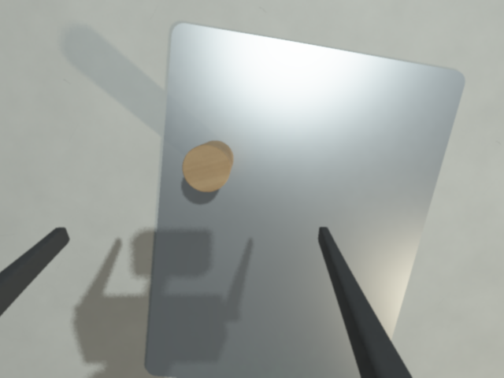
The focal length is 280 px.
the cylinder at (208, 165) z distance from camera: 17.7 cm
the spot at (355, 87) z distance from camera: 22.7 cm
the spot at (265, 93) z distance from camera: 22.6 cm
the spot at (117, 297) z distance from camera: 26.4 cm
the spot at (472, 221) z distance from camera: 25.6 cm
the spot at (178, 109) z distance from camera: 22.7 cm
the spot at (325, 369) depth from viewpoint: 28.6 cm
